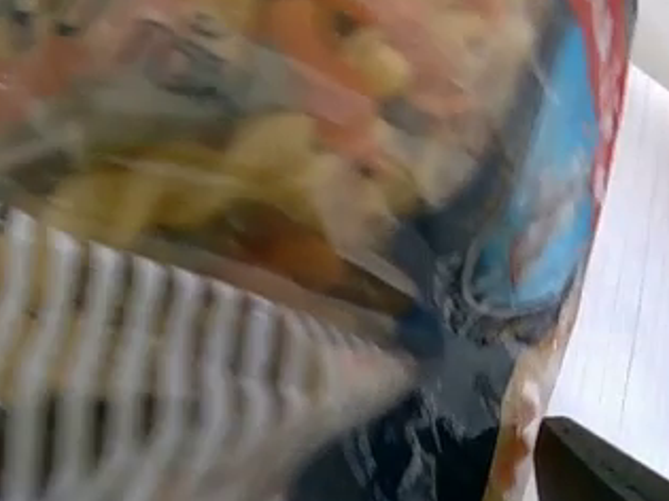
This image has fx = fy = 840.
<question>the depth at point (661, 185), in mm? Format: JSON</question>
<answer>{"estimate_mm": 257}</answer>
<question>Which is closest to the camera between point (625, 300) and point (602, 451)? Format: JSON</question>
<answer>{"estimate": "point (602, 451)"}</answer>
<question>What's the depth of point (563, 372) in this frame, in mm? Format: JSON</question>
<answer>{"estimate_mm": 210}</answer>
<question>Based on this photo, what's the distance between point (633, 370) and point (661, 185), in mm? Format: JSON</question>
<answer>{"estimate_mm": 66}</answer>
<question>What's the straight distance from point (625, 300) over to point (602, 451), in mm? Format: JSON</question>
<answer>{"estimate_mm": 120}</answer>
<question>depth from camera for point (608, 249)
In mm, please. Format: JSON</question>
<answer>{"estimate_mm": 235}</answer>
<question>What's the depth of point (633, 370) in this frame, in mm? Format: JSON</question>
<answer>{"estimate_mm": 222}</answer>
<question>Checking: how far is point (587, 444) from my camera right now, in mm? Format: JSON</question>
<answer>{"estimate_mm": 124}</answer>
